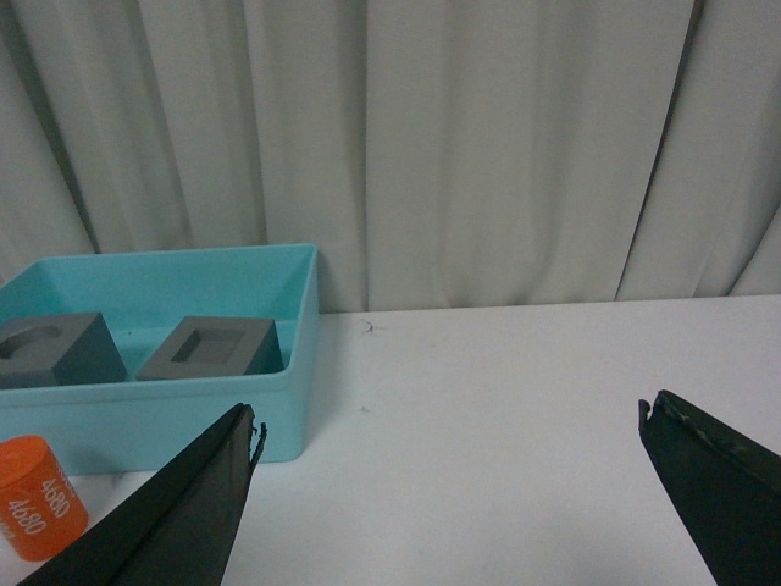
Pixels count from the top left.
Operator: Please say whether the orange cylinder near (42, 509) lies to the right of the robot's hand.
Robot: No.
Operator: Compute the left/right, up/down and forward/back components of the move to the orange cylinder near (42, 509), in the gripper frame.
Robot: Left: 247 millimeters, down: 220 millimeters, forward: 136 millimeters.
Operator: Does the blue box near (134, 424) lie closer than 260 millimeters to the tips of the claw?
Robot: No.
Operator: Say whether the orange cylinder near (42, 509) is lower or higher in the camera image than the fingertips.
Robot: Lower.
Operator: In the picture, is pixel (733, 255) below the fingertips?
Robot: No.
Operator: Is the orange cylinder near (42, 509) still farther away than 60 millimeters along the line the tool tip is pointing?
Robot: Yes.
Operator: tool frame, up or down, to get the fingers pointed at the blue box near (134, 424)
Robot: Down.
